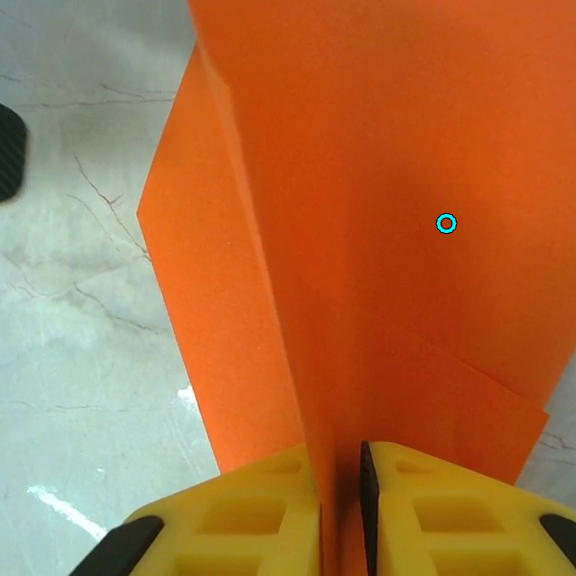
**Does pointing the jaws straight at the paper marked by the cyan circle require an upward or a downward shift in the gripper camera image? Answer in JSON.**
{"answer": "up"}

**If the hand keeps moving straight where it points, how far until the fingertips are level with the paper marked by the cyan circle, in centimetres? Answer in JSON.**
{"answer_cm": 1.4}

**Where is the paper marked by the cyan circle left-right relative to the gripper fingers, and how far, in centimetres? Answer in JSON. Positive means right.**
{"right_cm": 1.7}

